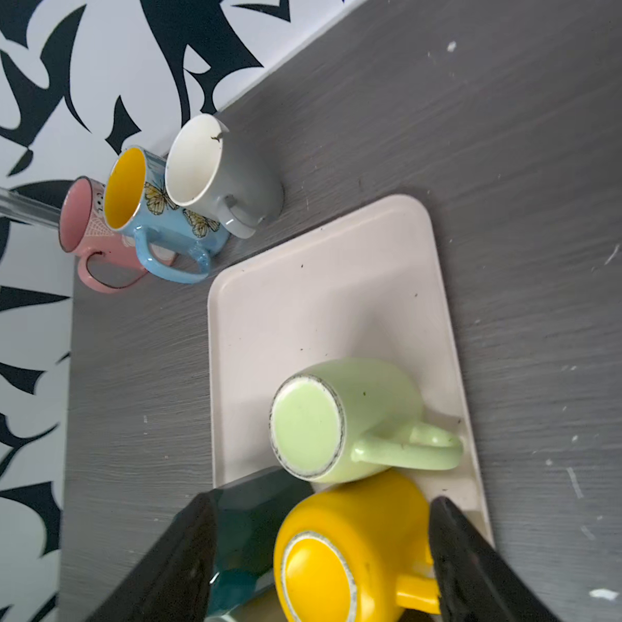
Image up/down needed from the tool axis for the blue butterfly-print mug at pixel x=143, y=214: Up
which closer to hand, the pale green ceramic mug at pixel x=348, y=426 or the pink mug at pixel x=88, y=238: The pale green ceramic mug
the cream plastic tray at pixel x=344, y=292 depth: 327 millimetres
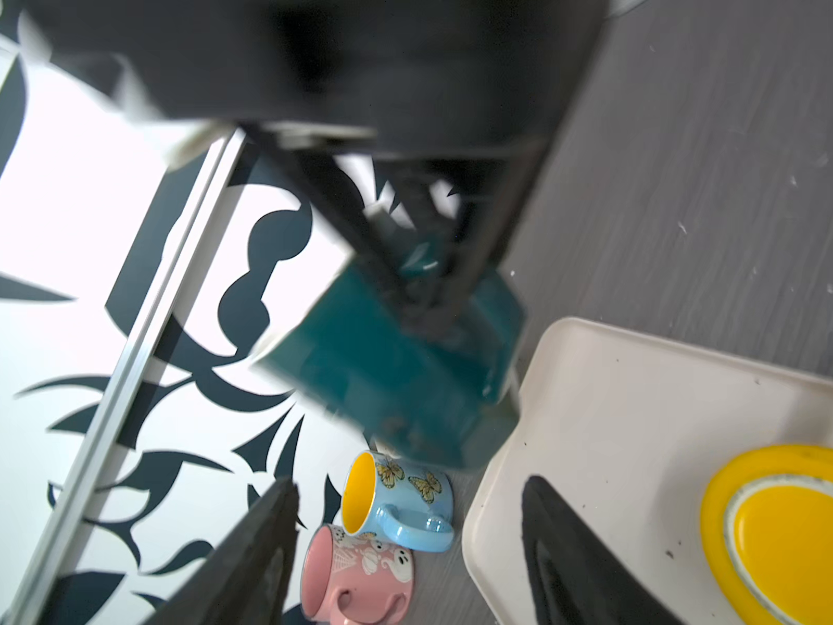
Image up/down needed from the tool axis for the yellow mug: Down
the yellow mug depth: 140 millimetres
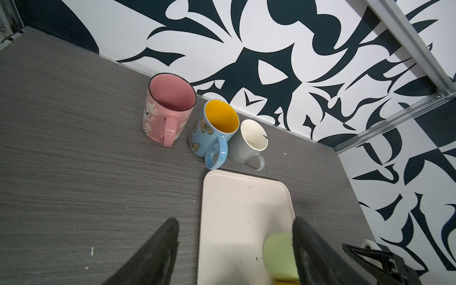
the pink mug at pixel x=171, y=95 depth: 339 millimetres
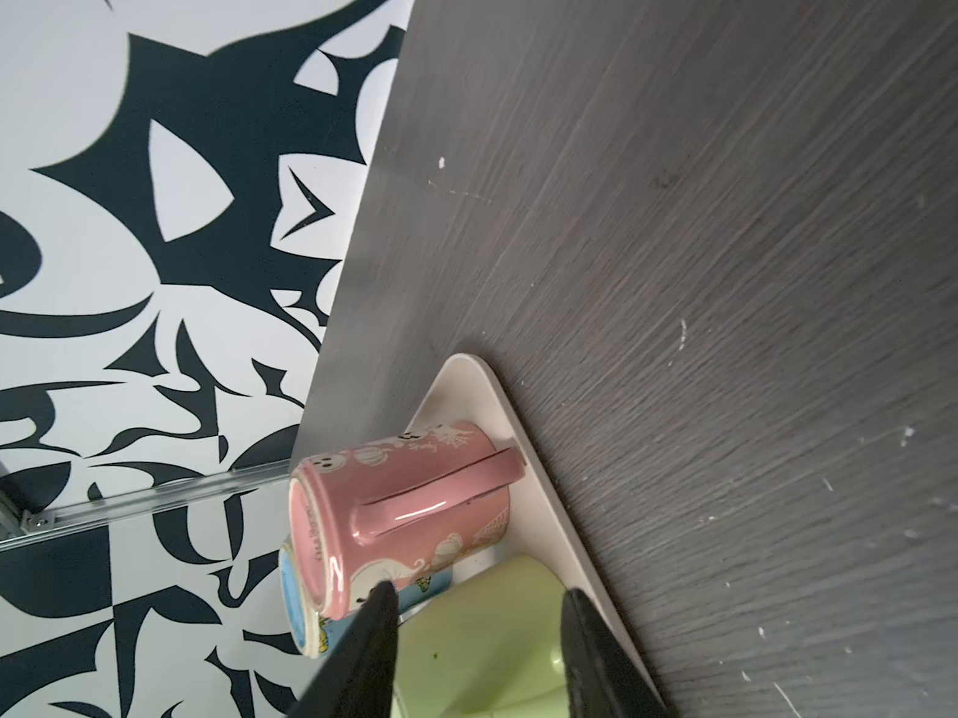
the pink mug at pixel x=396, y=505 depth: 212 millimetres
